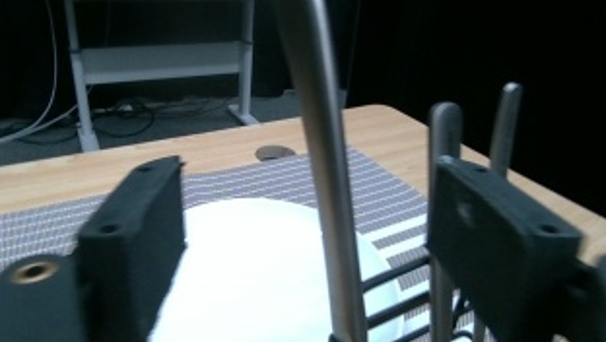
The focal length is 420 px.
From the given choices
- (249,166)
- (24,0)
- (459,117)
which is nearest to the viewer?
(459,117)

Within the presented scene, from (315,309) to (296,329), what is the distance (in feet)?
0.077

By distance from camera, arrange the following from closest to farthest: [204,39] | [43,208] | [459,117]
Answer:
[459,117], [43,208], [204,39]

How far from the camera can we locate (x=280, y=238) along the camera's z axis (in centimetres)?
36.5

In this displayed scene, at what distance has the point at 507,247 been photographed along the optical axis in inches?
2.96

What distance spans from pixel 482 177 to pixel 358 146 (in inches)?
18.03

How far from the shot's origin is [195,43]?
1817 mm

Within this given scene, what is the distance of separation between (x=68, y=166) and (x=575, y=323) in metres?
0.462

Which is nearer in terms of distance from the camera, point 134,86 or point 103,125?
point 103,125

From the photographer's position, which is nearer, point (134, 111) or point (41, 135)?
point (41, 135)

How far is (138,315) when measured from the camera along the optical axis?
69 millimetres

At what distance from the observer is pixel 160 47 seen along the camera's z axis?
174.2 centimetres

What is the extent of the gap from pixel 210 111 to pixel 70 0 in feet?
2.669

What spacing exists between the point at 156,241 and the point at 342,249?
6.0 centimetres

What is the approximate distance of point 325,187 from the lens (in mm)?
121

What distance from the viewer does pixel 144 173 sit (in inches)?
3.43

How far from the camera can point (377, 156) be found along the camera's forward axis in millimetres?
531

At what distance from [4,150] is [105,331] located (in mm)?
1865

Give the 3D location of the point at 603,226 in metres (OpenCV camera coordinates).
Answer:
(0.305, 0.056, 0.456)

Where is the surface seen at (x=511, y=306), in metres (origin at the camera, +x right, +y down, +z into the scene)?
(0.035, 0.023, 0.075)

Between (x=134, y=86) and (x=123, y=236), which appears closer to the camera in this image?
(x=123, y=236)

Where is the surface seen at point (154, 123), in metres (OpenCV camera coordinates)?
(-0.686, -0.219, 1.891)

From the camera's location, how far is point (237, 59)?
6.321 ft
